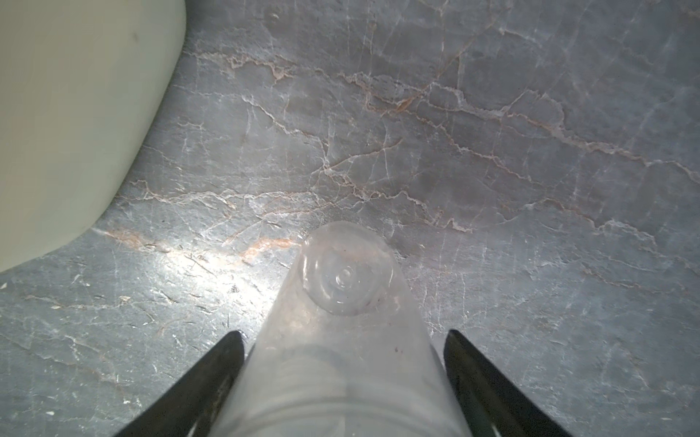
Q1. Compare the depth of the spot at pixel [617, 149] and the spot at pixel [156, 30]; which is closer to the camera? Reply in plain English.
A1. It's the spot at pixel [156, 30].

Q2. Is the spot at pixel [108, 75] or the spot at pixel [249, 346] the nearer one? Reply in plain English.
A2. The spot at pixel [108, 75] is closest.

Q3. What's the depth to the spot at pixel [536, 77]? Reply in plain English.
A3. Roughly 13.1 cm.

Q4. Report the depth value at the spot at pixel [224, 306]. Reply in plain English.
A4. Approximately 16.1 cm.

